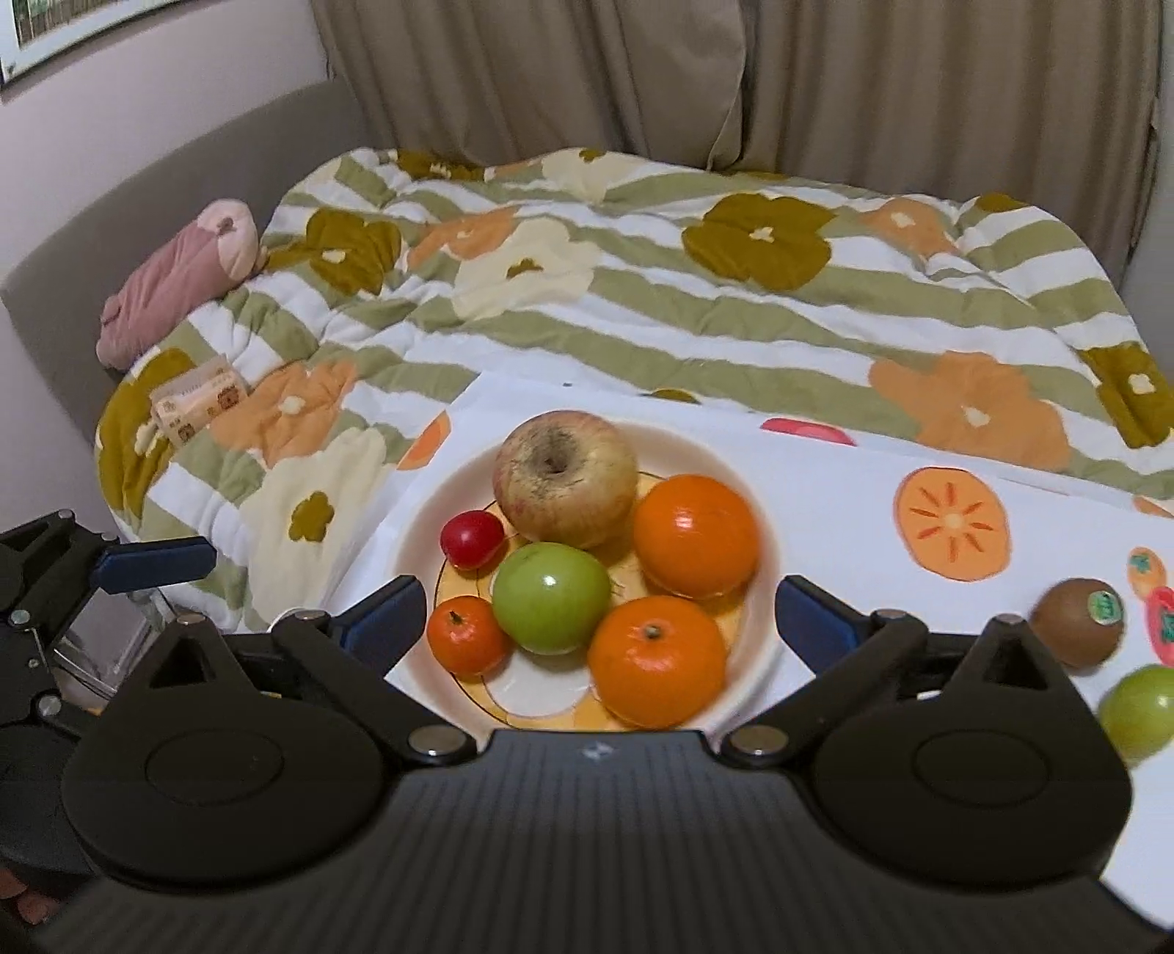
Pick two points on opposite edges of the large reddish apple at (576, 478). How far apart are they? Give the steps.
True size ~ 7.1 cm
Edge pixels: (494, 465), (636, 489)
Size in the image = sqrt((636 - 494)**2 + (489 - 465)**2) = 144 px
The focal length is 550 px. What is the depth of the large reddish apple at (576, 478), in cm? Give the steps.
Depth = focal length * true size / size in the image = 550 * 7.1 / 144 = 27.1 cm
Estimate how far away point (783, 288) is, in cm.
77.1
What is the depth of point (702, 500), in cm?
24.7
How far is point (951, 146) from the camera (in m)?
0.904
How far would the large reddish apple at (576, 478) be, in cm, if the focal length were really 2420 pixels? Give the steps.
Depth = focal length * true size / size in the image = 2420 * 7.1 / 144 = 119.3 cm
